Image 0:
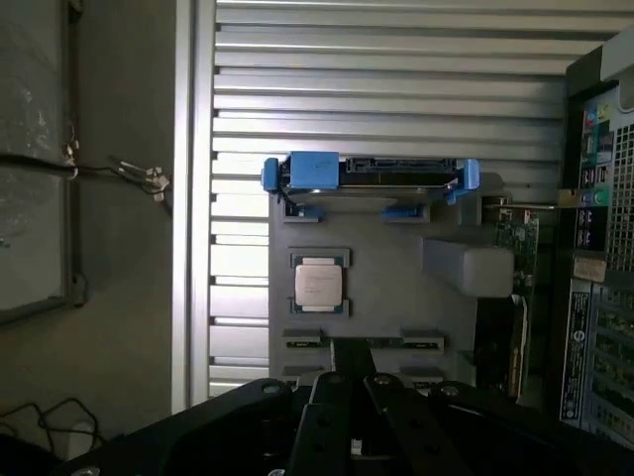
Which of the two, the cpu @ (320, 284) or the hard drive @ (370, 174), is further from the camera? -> the cpu
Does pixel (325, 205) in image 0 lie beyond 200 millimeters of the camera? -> yes
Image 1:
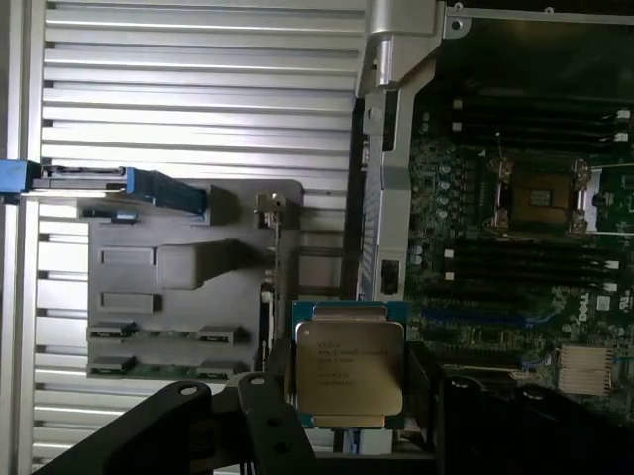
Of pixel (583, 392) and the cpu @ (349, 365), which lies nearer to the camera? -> the cpu @ (349, 365)
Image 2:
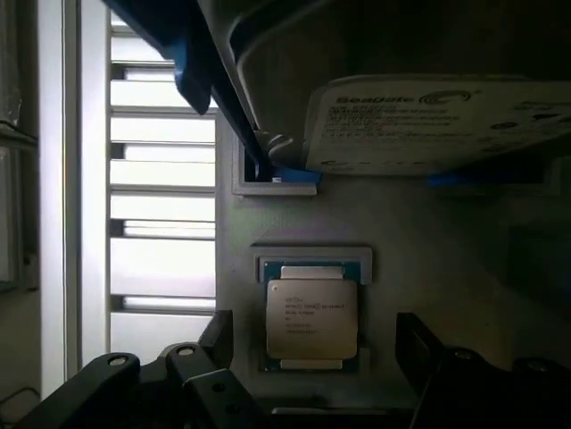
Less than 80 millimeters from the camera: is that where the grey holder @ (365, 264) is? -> no
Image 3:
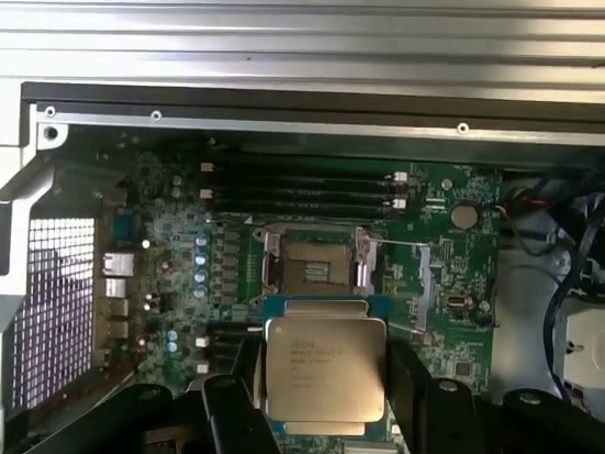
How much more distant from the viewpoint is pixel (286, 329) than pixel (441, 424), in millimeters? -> 50 millimeters
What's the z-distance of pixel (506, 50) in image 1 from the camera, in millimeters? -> 265 millimeters
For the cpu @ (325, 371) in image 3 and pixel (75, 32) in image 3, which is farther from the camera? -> pixel (75, 32) in image 3
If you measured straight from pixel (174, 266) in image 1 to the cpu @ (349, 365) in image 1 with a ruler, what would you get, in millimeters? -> 160 millimeters
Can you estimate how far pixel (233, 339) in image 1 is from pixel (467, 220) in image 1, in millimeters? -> 249 millimeters
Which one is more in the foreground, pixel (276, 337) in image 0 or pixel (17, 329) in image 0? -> pixel (276, 337) in image 0
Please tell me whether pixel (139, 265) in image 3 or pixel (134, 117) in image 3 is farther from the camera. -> pixel (139, 265) in image 3
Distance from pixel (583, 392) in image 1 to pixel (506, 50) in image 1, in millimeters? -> 316 millimeters
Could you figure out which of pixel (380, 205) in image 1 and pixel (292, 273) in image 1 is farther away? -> pixel (292, 273) in image 1
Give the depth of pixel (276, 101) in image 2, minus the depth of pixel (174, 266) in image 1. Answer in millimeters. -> -193 millimeters
